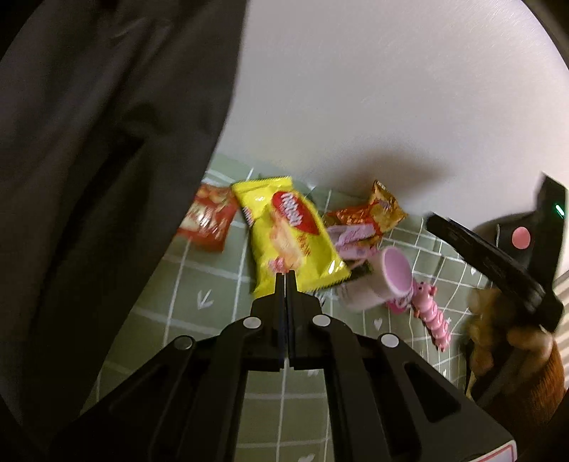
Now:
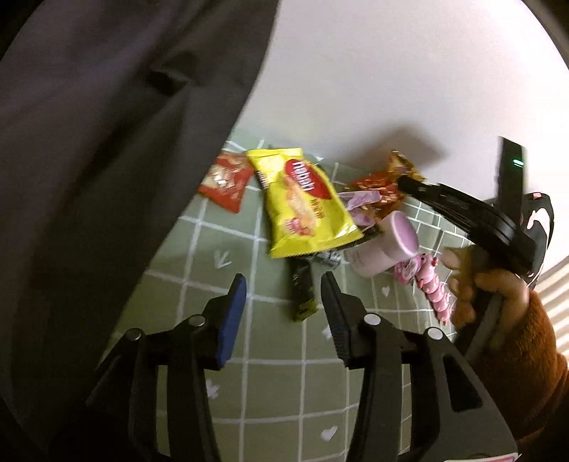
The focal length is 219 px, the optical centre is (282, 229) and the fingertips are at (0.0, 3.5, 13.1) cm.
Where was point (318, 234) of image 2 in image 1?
[303, 272]
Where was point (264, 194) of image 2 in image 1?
[249, 231]
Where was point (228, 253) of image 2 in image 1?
[210, 293]
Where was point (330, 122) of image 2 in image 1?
[318, 148]
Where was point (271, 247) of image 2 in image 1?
[255, 287]
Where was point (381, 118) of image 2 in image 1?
[375, 142]
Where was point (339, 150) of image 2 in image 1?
[333, 175]
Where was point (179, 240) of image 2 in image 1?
[163, 279]
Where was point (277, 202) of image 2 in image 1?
[261, 241]
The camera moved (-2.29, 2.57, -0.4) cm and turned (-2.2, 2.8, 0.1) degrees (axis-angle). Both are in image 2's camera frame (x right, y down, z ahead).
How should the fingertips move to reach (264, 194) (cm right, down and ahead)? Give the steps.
Same point in image 1: (249, 231)
Lens distortion: small
Corrected for the turn = (249, 231) rotated by (2.2, -2.8, -0.1) degrees = (238, 223)
Shift in y = 223 - 194 = 29 px
Pixels from centre = 223 - 229 = -6 px
Depth = (focal length * move down - pixels from centre * move ahead) / shift = (219 * 2.57 - (-6) * (-0.4)) / 29 = (562.83 - 2.4) / 29 = 560.43 / 29 = 19.3 cm
Right of the camera = (x - centre x) * depth / focal length = (264 - 282) * 19.3 / 219 = -1.6 cm
Down from the camera = (y - centre y) * depth / focal length = (194 - 229) * 19.3 / 219 = -3.1 cm
From the fingertips = (right, down, depth) - fingertips = (-1.6, -3.1, 19.3) - (0.0, 3.5, 13.1) = (-1.6, -6.6, 6.2) cm
Between the fingers? no
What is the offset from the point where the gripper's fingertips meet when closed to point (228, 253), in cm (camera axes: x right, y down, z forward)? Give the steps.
Same point in image 1: (210, 293)
Lens distortion: too large to triangulate
Depth: about 16.1 cm
Right of the camera = (x - centre x) * depth / focal length = (228 - 282) * 16.1 / 219 = -4.0 cm
Down from the camera = (y - centre y) * depth / focal length = (253 - 229) * 16.1 / 219 = 1.8 cm
From the fingertips = (right, down, depth) - fingertips = (-4.0, 1.8, 16.1) - (0.0, 3.5, 13.1) = (-4.0, -1.7, 3.0) cm
Between the fingers? no
